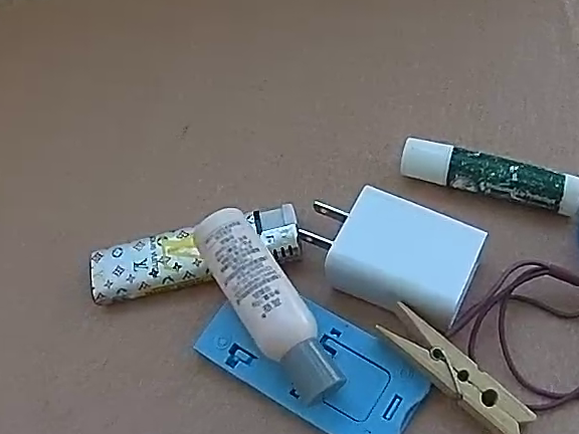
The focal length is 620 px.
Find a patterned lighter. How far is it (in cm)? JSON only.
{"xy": [147, 270], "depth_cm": 22.8}
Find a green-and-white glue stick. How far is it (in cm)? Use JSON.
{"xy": [493, 173], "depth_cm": 22.1}
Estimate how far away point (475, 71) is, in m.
0.260
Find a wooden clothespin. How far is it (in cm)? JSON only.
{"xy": [457, 374], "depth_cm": 19.6}
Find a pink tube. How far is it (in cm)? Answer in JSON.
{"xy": [261, 295], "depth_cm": 19.8}
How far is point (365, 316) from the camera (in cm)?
21.9
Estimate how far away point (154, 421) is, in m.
0.214
